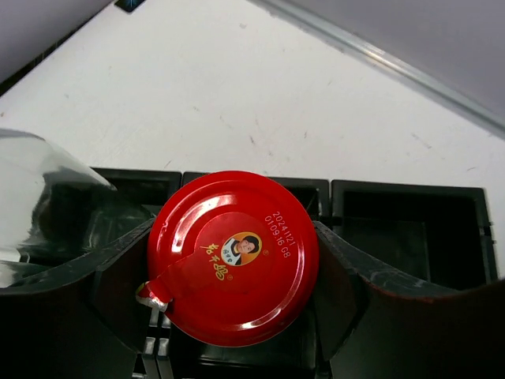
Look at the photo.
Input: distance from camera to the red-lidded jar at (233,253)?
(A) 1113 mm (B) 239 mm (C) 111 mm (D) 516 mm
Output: C
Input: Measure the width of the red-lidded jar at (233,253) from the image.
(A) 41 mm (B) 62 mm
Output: B
